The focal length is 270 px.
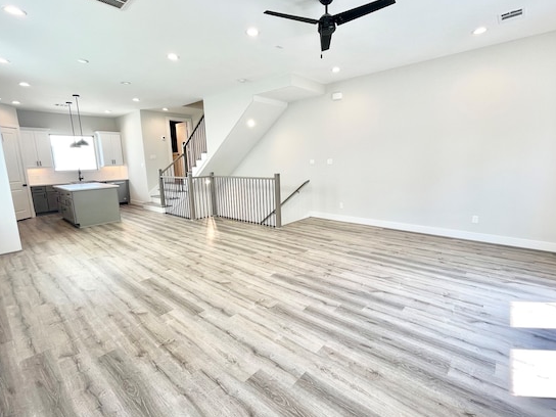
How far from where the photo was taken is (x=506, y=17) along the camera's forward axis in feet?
10.1

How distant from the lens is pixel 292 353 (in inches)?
82.1

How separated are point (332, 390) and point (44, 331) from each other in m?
2.55

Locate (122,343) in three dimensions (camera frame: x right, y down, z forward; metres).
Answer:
(-1.27, 1.11, 2.28)

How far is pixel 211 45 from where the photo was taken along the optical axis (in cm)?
379

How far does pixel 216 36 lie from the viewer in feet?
11.5

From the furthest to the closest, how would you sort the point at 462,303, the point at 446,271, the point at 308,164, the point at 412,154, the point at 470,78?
the point at 308,164 > the point at 412,154 > the point at 470,78 > the point at 446,271 > the point at 462,303

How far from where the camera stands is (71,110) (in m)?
8.42

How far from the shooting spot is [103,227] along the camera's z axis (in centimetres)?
632

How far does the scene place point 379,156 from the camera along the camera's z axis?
17.5 ft

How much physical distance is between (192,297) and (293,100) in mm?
5152

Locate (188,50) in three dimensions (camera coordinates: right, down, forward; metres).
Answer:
(-1.33, -2.37, 3.96)

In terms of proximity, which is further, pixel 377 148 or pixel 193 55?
pixel 377 148

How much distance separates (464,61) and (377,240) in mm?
3253

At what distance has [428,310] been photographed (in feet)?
8.36

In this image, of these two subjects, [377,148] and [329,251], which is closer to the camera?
[329,251]

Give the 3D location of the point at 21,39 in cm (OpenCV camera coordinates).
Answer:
(-335, -223, 356)

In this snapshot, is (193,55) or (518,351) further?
(193,55)

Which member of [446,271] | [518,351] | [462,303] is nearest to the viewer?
[518,351]

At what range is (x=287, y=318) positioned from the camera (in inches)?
99.3

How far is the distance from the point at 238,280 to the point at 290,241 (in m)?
1.63

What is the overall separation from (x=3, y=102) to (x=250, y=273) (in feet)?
27.2

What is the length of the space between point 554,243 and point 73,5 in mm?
6794
